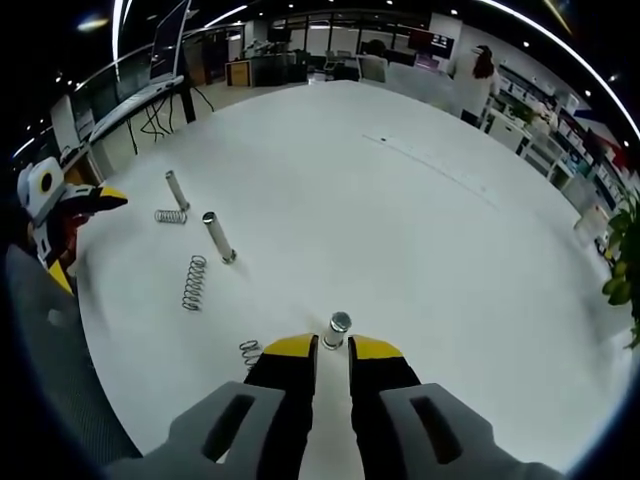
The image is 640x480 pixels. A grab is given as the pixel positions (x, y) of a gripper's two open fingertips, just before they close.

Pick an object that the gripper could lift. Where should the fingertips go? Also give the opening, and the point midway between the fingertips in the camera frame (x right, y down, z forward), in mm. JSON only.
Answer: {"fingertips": [[313, 344], [356, 322]], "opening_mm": 33, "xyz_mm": [5, 60, 133]}

